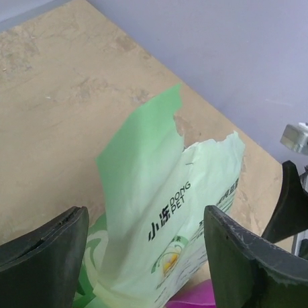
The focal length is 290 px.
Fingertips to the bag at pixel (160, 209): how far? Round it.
I estimate 0.07 metres.
